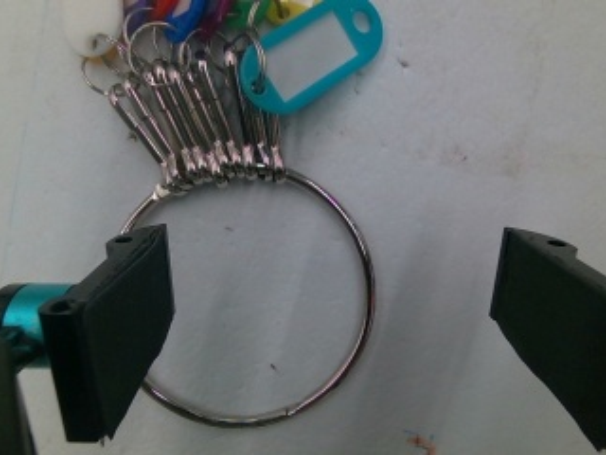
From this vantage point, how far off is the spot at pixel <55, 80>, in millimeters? 134
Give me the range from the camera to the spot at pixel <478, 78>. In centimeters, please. 12.4
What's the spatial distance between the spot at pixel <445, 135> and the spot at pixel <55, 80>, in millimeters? 128
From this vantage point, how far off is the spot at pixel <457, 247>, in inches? 5.0
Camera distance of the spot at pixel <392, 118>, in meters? 0.127
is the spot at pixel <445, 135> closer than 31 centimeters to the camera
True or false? True
